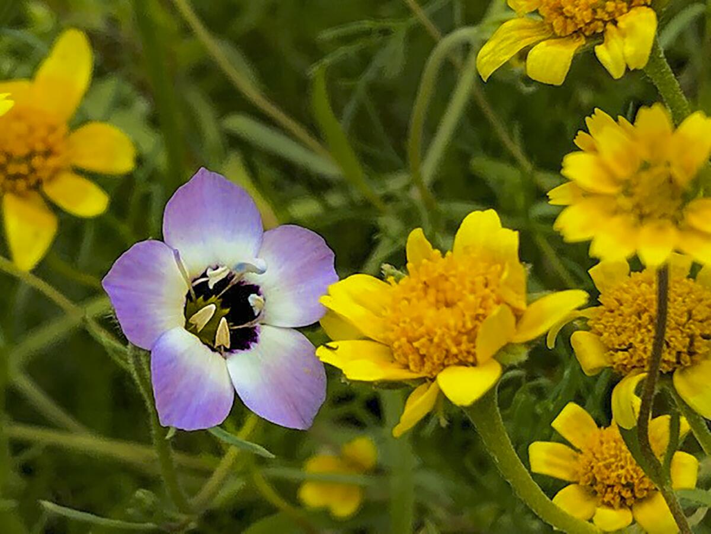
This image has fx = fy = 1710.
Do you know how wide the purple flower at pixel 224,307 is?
1.8 cm

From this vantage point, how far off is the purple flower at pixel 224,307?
12.8 cm

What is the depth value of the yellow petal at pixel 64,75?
15.3 cm

